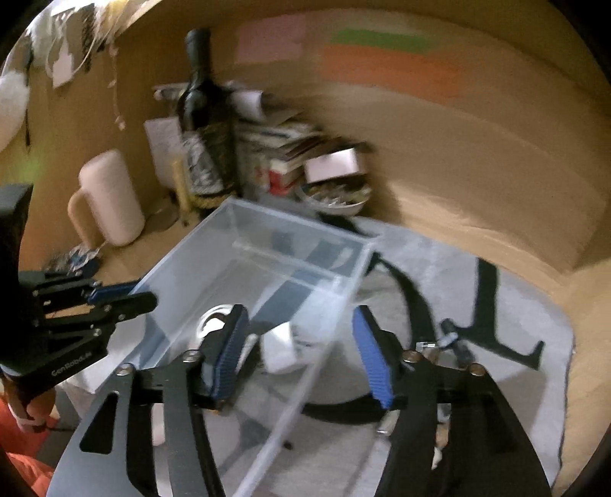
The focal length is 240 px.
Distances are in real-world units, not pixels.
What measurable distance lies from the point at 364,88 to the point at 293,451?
0.43m

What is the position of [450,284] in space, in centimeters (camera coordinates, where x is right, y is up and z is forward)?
(19.5, -3.9, 25.9)

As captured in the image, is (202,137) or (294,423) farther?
(202,137)

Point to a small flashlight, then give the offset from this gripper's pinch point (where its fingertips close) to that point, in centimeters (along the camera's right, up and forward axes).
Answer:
[451,337], offset (15.4, -4.8, 6.5)

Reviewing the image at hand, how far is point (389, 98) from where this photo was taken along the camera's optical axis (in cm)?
26.3

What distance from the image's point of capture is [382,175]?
0.35m

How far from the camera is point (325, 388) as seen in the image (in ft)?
0.60

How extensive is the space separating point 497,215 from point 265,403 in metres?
0.39

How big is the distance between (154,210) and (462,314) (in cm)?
53.6

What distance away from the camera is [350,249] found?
0.715 feet

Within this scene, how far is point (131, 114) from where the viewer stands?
276 mm

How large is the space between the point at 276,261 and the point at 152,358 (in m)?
0.18

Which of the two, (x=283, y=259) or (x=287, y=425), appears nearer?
(x=287, y=425)

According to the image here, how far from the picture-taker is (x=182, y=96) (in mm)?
217

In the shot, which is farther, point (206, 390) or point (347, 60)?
point (347, 60)

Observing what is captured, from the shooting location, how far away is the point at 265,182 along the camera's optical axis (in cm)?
33.8

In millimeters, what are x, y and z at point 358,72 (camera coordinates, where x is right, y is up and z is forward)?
(84, 262, 259)

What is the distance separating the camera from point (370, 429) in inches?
6.02
